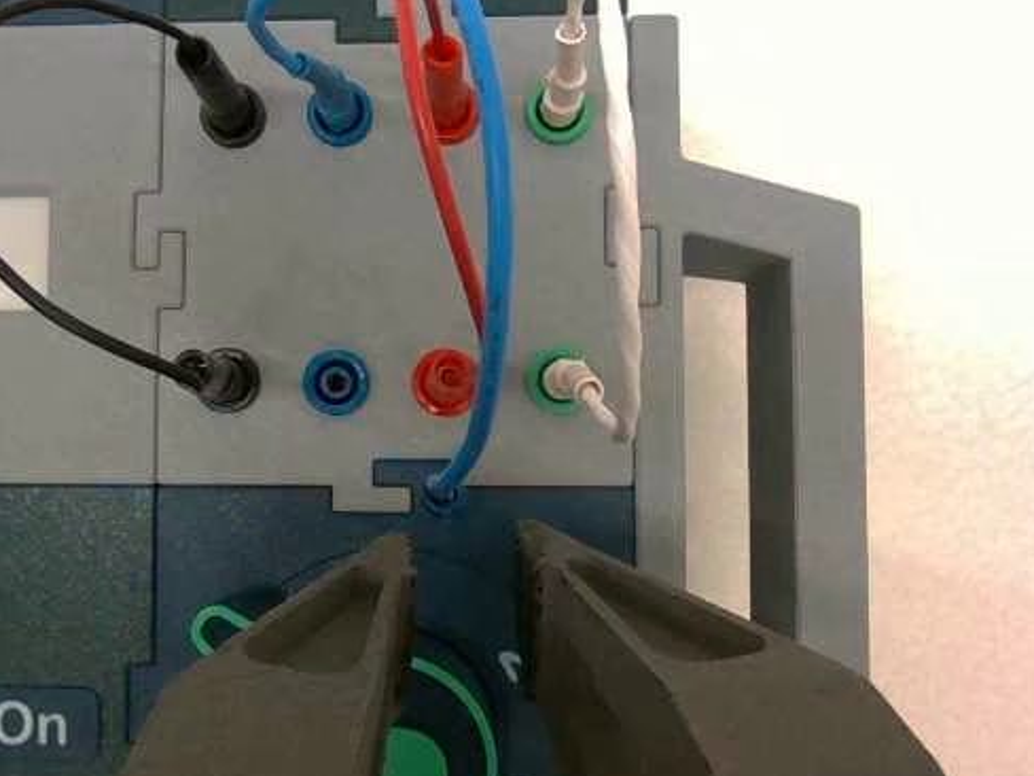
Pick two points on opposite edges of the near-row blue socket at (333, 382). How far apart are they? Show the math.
Actual span ≈ 1.4 cm
Edges: (301, 382), (369, 382)
Span in pixels = 369 − 301 = 68 px
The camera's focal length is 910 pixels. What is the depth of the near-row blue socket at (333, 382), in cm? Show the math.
Distance = focal length × actual span / span in pixels = 910 × 1.4 / 68 = 18.7 cm
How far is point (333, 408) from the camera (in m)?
0.187
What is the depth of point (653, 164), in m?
0.189
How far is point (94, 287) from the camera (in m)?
0.193
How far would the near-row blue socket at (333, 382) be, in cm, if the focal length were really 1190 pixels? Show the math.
Distance = focal length × actual span / span in pixels = 1190 × 1.4 / 68 = 24.5 cm
